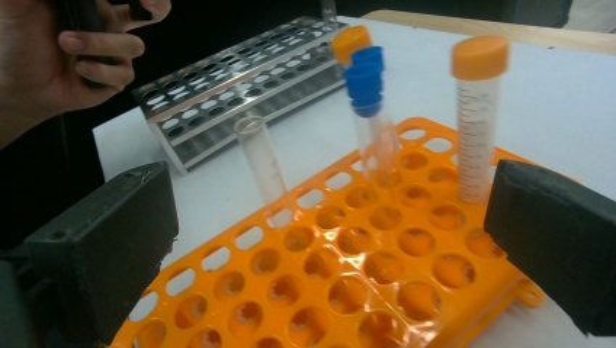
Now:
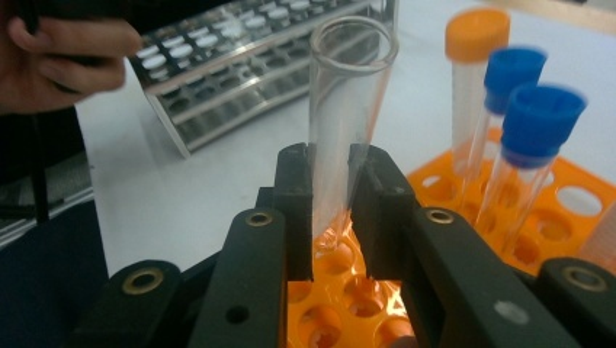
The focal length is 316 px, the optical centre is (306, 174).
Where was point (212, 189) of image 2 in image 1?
[204, 195]
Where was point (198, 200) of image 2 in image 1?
[192, 205]
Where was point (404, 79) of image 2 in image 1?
hidden
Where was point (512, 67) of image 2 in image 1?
[360, 58]
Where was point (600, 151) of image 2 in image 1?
[517, 133]
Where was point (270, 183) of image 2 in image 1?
[250, 186]
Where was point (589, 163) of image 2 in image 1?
[507, 143]
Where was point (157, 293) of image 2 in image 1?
on the gripper
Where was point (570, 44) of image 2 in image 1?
hidden
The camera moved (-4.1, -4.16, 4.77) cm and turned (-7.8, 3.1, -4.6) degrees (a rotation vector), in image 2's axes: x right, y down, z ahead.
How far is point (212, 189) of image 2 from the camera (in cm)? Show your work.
Match in image 1: (204, 195)
Lens distortion: small
With the camera's turn undone = (204, 195) rotated by (7.8, -3.1, 4.6) degrees = (185, 143)
Disparity in y = 143 - 189 = -46 px
Pixels from centre = 143 - 174 = -31 px
Depth = (focal length × move down - pixels from centre × move ahead) / disparity = (316 × (-4.16) - (-31) × 4.77) / (-46) = (-1314.56 - (-147.87)) / (-46) = -1166.69 / (-46) = 25.4 cm
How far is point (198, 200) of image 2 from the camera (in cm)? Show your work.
Match in image 1: (192, 205)
Lens distortion: small
With the camera's turn undone = (192, 205) rotated by (7.8, -3.1, 4.6) degrees = (172, 152)
Disparity in y = 152 - 200 = -48 px
Pixels from centre = 152 - 174 = -22 px
Depth = (focal length × move down - pixels from centre × move ahead) / disparity = (316 × (-4.16) - (-22) × 4.77) / (-48) = (-1314.56 - (-104.94)) / (-48) = -1209.62 / (-48) = 25.2 cm
